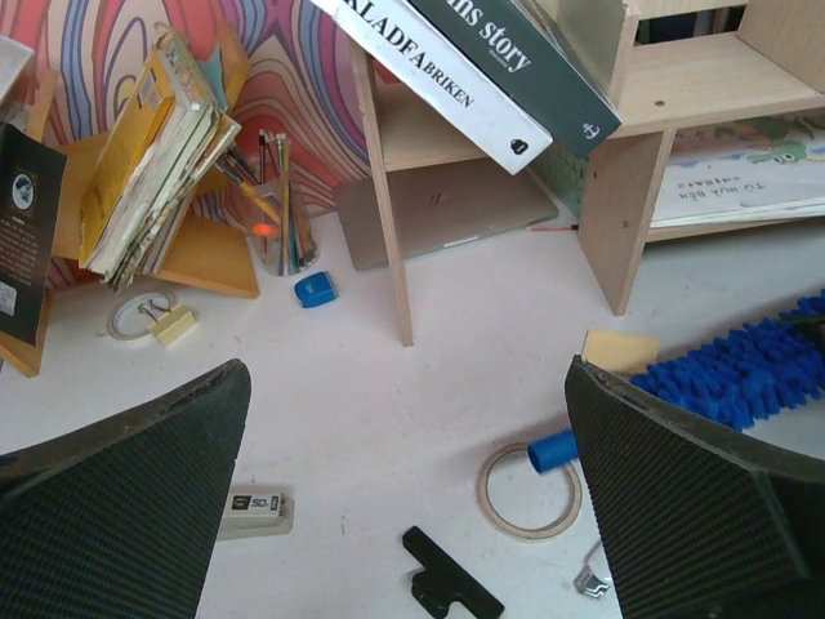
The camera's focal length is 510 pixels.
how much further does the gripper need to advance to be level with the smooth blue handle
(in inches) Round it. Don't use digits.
Three inches
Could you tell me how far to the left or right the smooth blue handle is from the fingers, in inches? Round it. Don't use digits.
Four inches to the right
